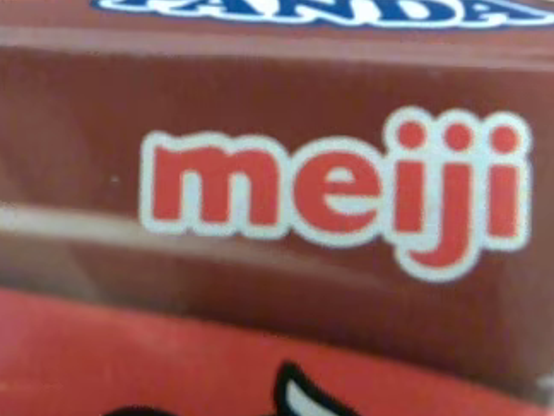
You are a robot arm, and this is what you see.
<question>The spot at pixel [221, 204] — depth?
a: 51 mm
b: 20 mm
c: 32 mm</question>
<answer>a: 51 mm</answer>
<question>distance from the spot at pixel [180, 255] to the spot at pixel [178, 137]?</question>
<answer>11 mm</answer>
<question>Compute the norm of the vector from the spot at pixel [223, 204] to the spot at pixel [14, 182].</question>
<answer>20 mm</answer>
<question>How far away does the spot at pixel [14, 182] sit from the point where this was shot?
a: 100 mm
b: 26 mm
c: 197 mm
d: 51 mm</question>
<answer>d: 51 mm</answer>
